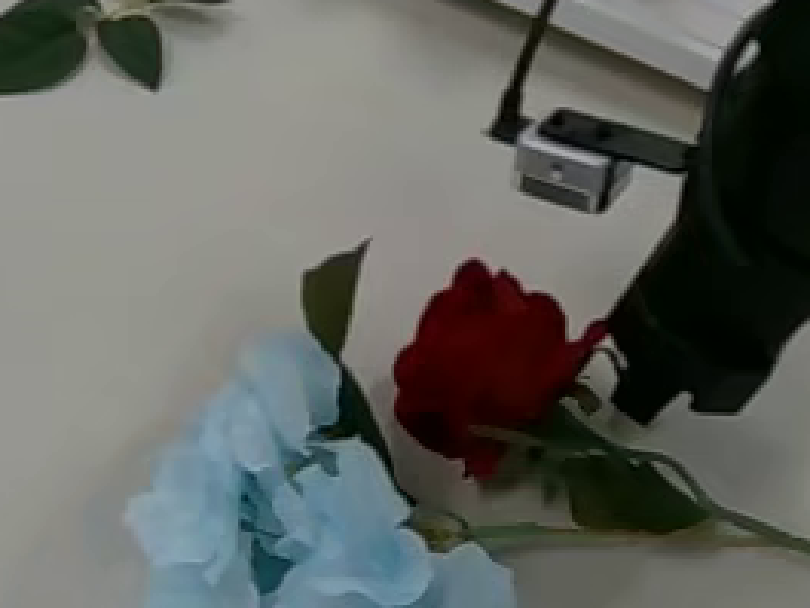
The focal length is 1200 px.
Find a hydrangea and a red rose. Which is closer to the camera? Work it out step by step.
Hydrangea: at (276, 569), depth ≈ 40.3 cm
Red rose: at (484, 346), depth ≈ 47.4 cm
Depths: 40.3 < 47.4
Closer to the camera: hydrangea
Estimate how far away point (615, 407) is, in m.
0.547
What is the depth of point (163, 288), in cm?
53.4
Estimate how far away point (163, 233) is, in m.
0.557
